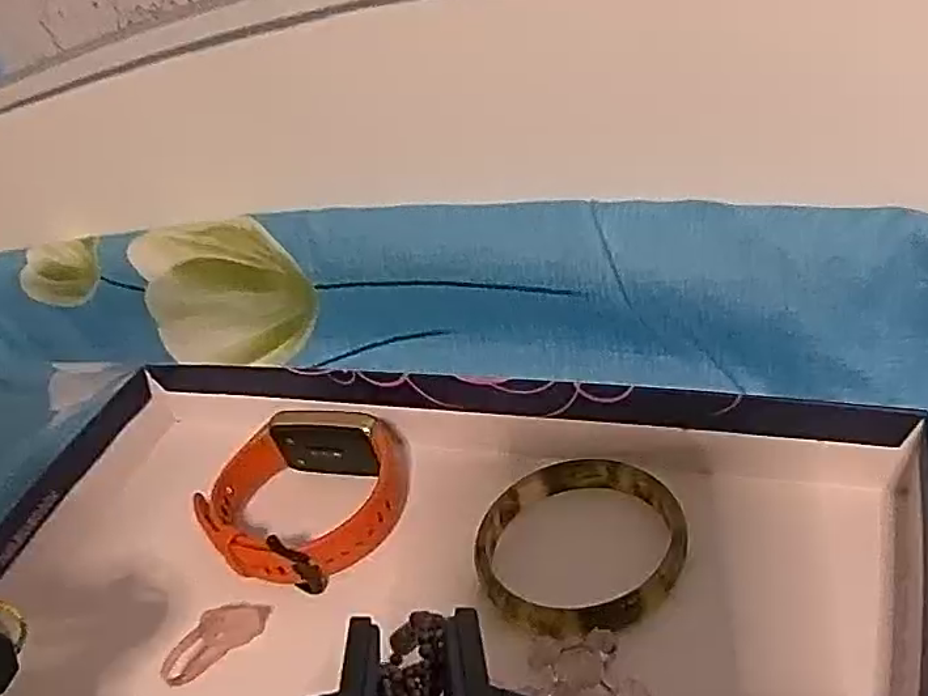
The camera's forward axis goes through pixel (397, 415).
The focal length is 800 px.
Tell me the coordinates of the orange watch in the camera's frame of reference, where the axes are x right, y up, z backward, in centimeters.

(-2.0, 0.0, -27.2)

